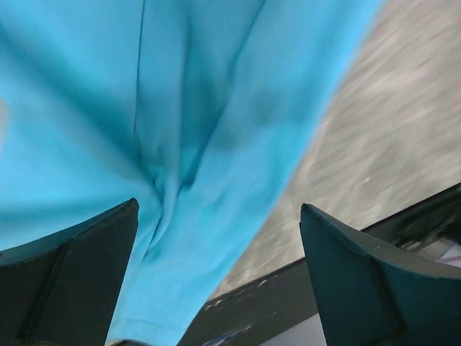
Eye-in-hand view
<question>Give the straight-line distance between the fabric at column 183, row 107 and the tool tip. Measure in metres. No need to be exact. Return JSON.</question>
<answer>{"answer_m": 0.07}</answer>
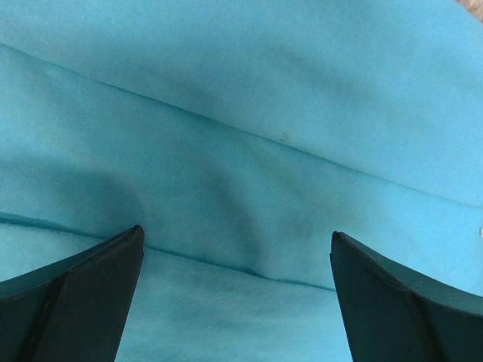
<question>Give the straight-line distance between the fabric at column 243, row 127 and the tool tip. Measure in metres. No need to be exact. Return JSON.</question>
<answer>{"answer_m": 0.05}</answer>
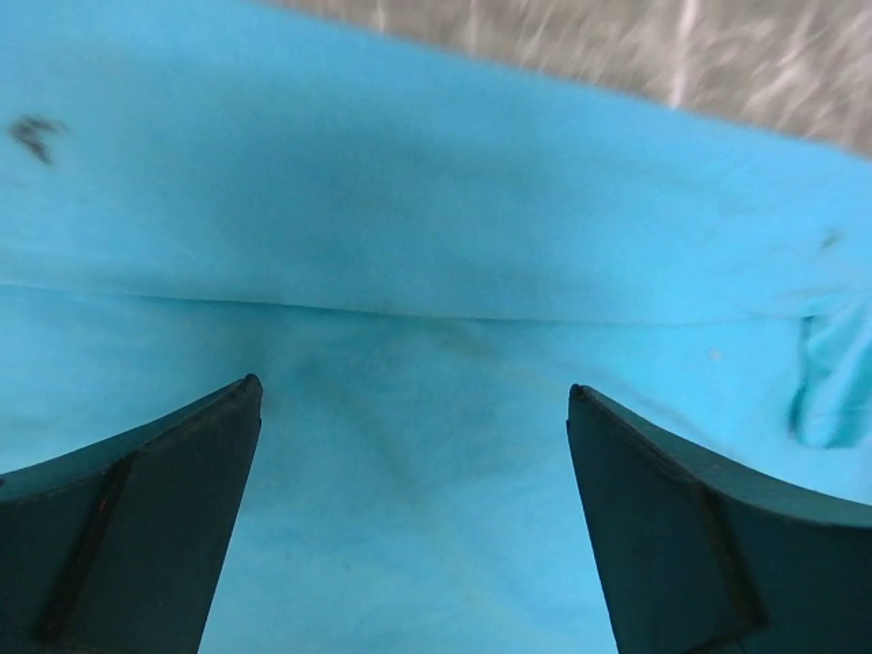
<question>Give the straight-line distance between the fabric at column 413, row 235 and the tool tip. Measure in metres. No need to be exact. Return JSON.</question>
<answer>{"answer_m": 0.07}</answer>
